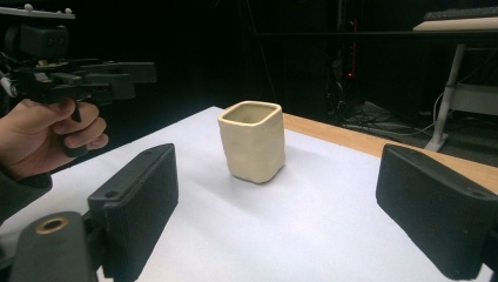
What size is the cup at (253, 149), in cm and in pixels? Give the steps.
Physical size ≈ 13.6 cm
Edge pixels: (249, 101), (256, 183)
Size in pixels = √((256 − 249)² + (183 − 101)²) = 82 px
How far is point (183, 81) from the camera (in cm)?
122.6
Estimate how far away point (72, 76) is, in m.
0.24
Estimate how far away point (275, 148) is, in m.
0.39
